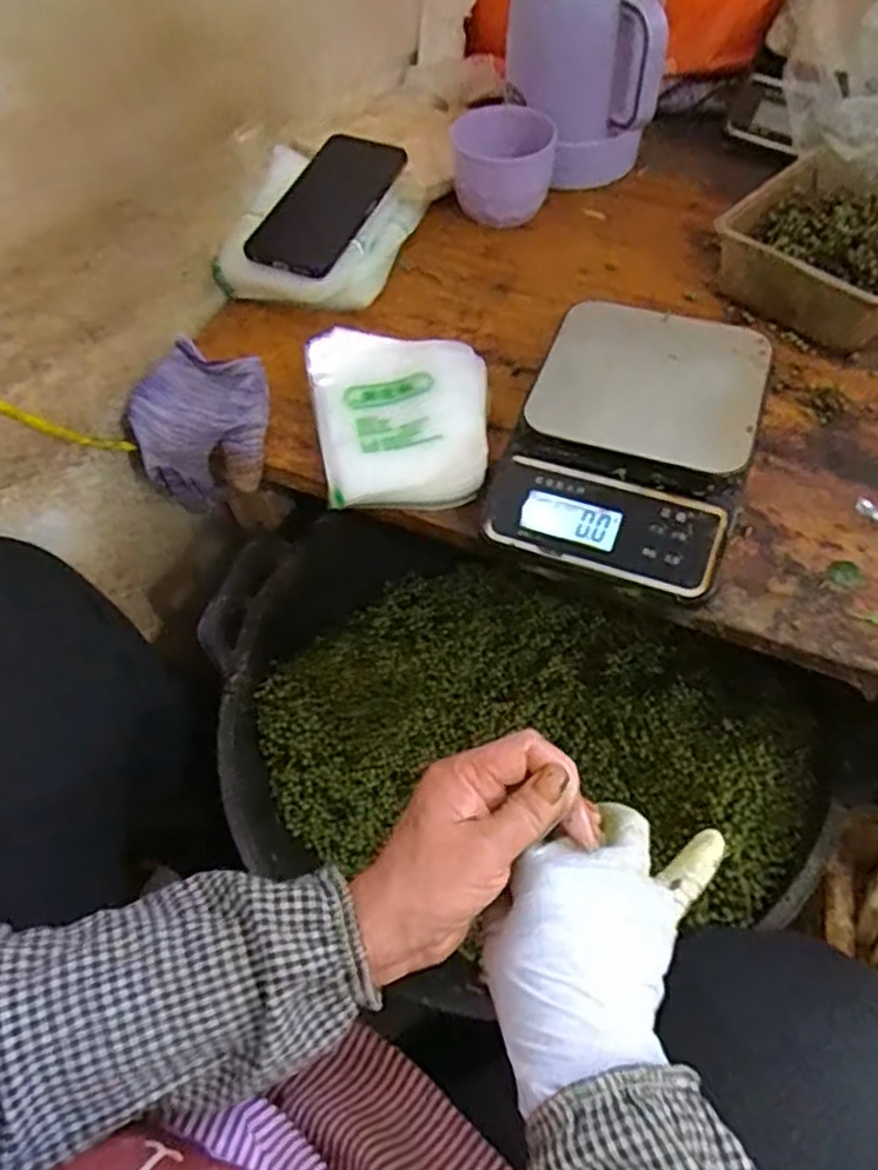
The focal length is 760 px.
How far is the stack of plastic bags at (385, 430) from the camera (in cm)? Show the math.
Edges: (313, 417), (487, 417)
Actual size parallel to the image plane ≈ 12.6 cm
Size in pixels = 487 - 313 = 174 px
Depth = focal length · actual size / size in pixels = 760 · 12.6 / 174 = 55.0 cm
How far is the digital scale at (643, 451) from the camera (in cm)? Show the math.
Edges: (668, 312), (592, 572)
Actual size parallel to the image plane ≈ 18.4 cm
Size in pixels = √((668 - 592)² + (572 - 312)²) = 271 px
Depth = focal length · actual size / size in pixels = 760 · 18.4 / 271 = 51.6 cm
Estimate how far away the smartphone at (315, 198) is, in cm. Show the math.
Edges: (379, 142), (276, 270)
Actual size parallel to the image plane ≈ 14.0 cm
Size in pixels = √((379 - 276)² + (270 - 142)²) = 164 px
Depth = focal length · actual size / size in pixels = 760 · 14.0 / 164 = 64.9 cm
